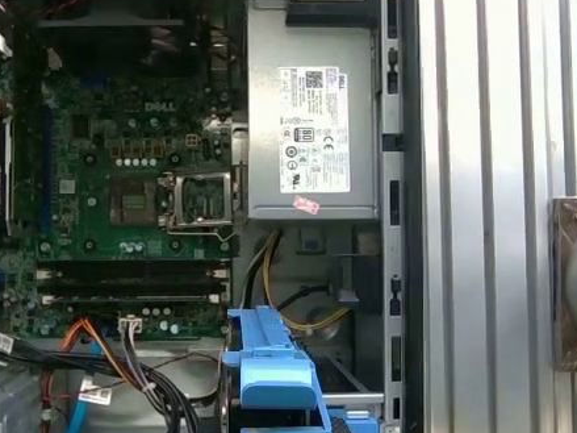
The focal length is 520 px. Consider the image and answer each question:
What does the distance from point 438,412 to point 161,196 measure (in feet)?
1.05

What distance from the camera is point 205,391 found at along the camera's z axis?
0.44 m

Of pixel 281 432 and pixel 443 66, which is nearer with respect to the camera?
pixel 281 432

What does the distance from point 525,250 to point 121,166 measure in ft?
1.24

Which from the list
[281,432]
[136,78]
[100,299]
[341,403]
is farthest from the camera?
[136,78]

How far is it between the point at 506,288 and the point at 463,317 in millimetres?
49

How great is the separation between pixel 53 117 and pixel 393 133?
11.68 inches

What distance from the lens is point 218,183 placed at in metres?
0.45

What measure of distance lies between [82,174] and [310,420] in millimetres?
375

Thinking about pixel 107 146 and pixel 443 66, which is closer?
pixel 107 146

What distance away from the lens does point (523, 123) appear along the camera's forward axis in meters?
0.51

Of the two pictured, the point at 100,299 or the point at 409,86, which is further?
the point at 100,299

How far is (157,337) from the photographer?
43.7 centimetres

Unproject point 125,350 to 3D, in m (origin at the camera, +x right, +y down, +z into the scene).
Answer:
(-0.127, 0.104, 0.392)

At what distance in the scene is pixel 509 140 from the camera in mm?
511

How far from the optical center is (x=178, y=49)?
1.182ft

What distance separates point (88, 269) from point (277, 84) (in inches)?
9.17

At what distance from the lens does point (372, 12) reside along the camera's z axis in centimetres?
32.7

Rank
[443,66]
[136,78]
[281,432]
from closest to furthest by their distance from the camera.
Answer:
[281,432] < [136,78] < [443,66]

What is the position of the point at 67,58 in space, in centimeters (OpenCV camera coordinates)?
(-15.5, -11.1, 35.7)

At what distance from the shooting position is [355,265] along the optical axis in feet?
1.06

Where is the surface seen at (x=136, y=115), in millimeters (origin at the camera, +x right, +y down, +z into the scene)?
(-134, -89, 451)

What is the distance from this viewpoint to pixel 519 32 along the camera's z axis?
20.46 inches
